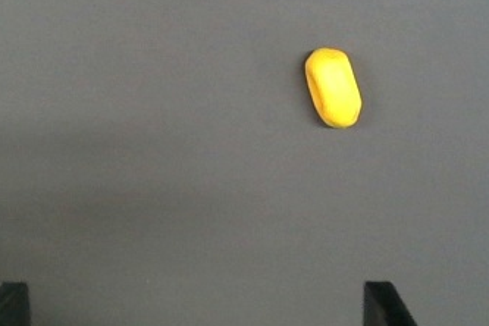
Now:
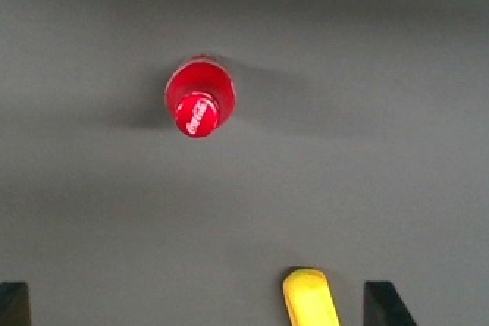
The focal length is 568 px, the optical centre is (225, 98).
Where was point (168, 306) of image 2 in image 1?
[197, 94]
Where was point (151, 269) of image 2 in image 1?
[180, 58]
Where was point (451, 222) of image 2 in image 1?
[463, 1]
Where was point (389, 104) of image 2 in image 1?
out of view
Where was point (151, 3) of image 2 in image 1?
out of view
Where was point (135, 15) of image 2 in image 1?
out of view
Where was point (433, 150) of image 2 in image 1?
out of view
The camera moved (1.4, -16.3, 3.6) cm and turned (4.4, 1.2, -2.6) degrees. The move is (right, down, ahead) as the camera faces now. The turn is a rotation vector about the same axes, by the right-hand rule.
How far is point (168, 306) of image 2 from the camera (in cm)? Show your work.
Same point in image 1: (197, 94)
Lens distortion: small
Without the rotation = (197, 94) rotated by (-4.4, -1.2, 2.6) degrees = (184, 136)
Parallax in y = 136 - 306 = -170 px
Pixels from centre = 136 - 98 = 38 px
Depth = (focal length * move down - pixels from centre * move ahead) / parallax = (568 * (-16.3) - 38 * 3.6) / (-170) = (-9258.4 - 136.8) / (-170) = -9395.2 / (-170) = 55.3 cm
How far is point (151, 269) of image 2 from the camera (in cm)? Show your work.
Same point in image 1: (180, 58)
Lens distortion: small
Without the rotation = (180, 58) rotated by (-4.4, -1.2, 2.6) degrees = (169, 99)
Parallax in y = 99 - 269 = -170 px
Pixels from centre = 99 - 98 = 1 px
Depth = (focal length * move down - pixels from centre * move ahead) / parallax = (568 * (-16.3) - 1 * 3.6) / (-170) = (-9258.4 - 3.6) / (-170) = -9262 / (-170) = 54.5 cm
